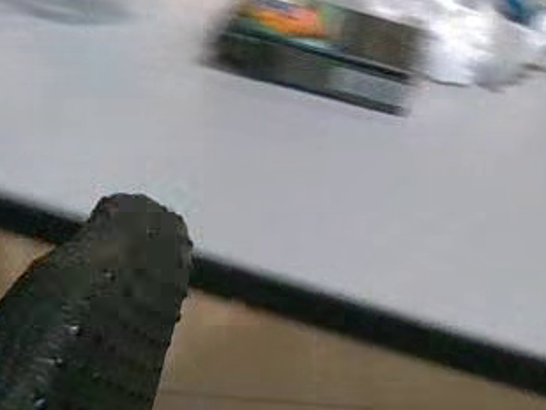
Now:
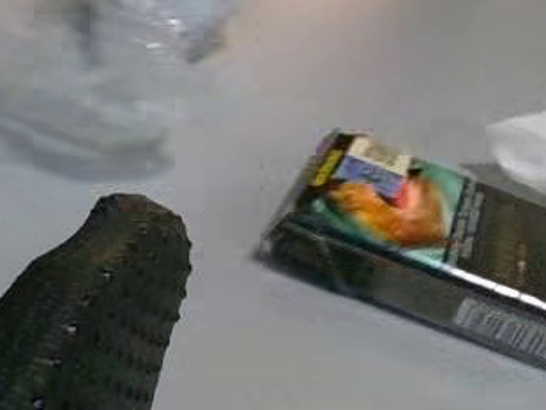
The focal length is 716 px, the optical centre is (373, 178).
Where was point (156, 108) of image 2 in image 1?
out of view
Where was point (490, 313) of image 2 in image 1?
[353, 76]
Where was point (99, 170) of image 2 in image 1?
[83, 19]
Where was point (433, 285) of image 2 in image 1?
[317, 62]
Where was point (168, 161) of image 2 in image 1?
[133, 10]
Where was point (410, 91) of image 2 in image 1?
out of view
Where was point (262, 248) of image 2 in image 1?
[205, 54]
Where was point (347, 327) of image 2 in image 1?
[266, 91]
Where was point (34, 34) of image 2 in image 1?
out of view
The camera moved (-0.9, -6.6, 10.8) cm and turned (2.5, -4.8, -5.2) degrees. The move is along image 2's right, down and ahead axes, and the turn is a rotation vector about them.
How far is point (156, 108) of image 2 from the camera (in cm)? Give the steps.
Same point in image 1: out of view, so can't triangulate
Estimated depth ≈ 22.8 cm
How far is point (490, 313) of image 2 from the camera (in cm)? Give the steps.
Same point in image 1: (353, 76)
Lens distortion: small
With the camera's turn undone = (353, 76) rotated by (-2.5, 4.8, 5.2) degrees = (421, 109)
Parallax in y = 109 - 313 = -204 px
Pixels from centre = 109 - 178 = -69 px
Depth = (focal length * move down - pixels from centre * move ahead) / parallax = (716 * (-6.6) - (-69) * 10.8) / (-204) = (-4725.6 - (-745.2)) / (-204) = -3980.4 / (-204) = 19.5 cm
